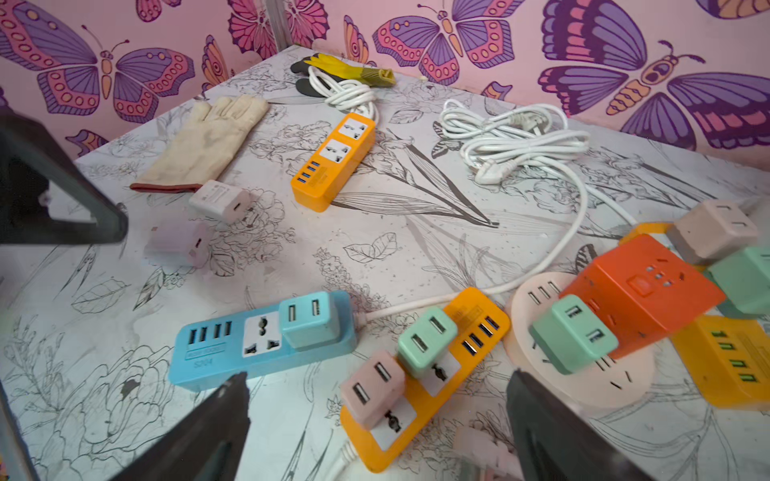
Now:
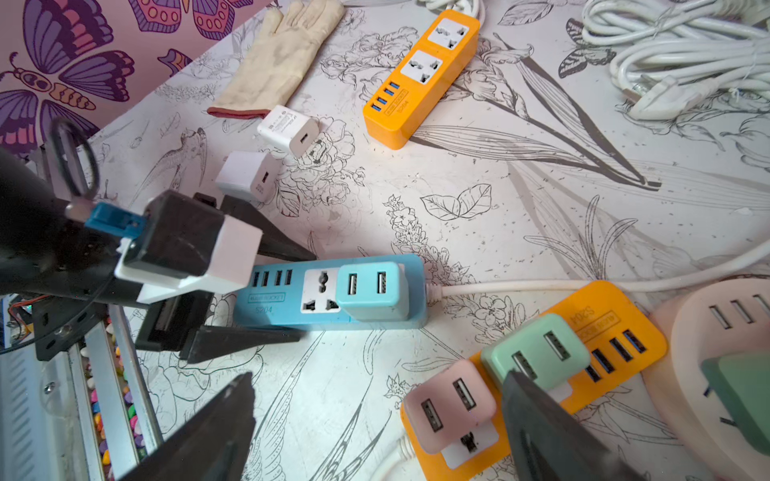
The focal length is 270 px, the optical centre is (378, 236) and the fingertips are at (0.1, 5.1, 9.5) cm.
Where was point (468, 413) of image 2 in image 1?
[386, 384]
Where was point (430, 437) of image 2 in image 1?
[361, 409]
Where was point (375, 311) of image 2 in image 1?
[312, 333]
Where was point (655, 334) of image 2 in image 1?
[503, 316]
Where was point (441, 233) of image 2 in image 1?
[362, 273]
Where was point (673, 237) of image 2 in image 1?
[510, 256]
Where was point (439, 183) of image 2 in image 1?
[357, 235]
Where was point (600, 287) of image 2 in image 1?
[470, 291]
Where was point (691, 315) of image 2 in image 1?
[520, 300]
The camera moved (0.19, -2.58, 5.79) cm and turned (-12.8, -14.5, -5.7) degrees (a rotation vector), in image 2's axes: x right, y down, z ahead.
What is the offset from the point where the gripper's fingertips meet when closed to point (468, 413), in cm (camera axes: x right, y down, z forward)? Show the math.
Match in image 1: (386, 384)
Lens distortion: small
Corrected for the turn = (386, 384) rotated by (12.8, 14.5, 5.7) degrees = (441, 320)
Shift in y = 320 − 413 = -93 px
Pixels from centre = 320 − 236 = 84 px
Depth = (focal length × move down − pixels from centre × move ahead) ÷ shift = (270 × (-2.58) − 84 × 5.79) ÷ (-93) = (-696.6 − 486.36) ÷ (-93) = -1182.96 ÷ (-93) = 12.7 cm
Right of the camera ≈ 4.3 cm
Down from the camera ≈ 7.8 cm
From the fingertips = (right, down, depth) − fingertips = (4.3, 7.8, 12.7) − (0.1, 5.1, 9.5) = (4.2, 2.7, 3.2) cm
Between the fingers? no
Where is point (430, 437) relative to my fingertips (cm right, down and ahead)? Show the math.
Match in image 1: (361, 409)
Lens distortion: small
Corrected for the turn = (361, 409) rotated by (12.8, 14.5, 5.7) degrees = (416, 335)
Shift in y = 335 − 437 = -102 px
Pixels from centre = 335 − 236 = 99 px
Depth = (focal length × move down − pixels from centre × move ahead) ÷ shift = (270 × (-2.58) − 99 × 5.79) ÷ (-102) = (-696.6 − 573.21) ÷ (-102) = -1269.81 ÷ (-102) = 12.4 cm
Right of the camera ≈ 2.4 cm
Down from the camera ≈ 8.6 cm
From the fingertips = (right, down, depth) − fingertips = (2.4, 8.6, 12.4) − (0.1, 5.1, 9.5) = (2.3, 3.5, 2.9) cm
Between the fingers? no
